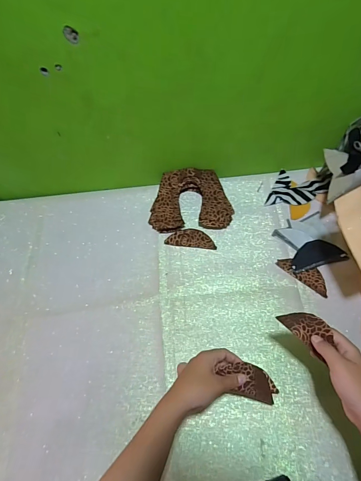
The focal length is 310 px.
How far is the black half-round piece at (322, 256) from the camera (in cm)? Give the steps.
Edges: (291, 265), (345, 251)
True size ≈ 11.0 cm
Apparent size = √((345 − 291)² + (265 − 251)²) = 56 px
Depth = focal length × true size ÷ apparent size = 310 × 11.0 ÷ 56 = 60.9 cm
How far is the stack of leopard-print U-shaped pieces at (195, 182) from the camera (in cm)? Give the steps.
Edges: (150, 210), (234, 211)
True size ≈ 18.2 cm
Apparent size = √((234 − 150)² + (211 − 210)²) = 84 px
Depth = focal length × true size ÷ apparent size = 310 × 18.2 ÷ 84 = 67.2 cm
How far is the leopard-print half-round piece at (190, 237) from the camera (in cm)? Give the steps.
Edges: (164, 241), (216, 246)
True size ≈ 11.1 cm
Apparent size = √((216 − 164)² + (246 − 241)²) = 52 px
Depth = focal length × true size ÷ apparent size = 310 × 11.1 ÷ 52 = 66.2 cm
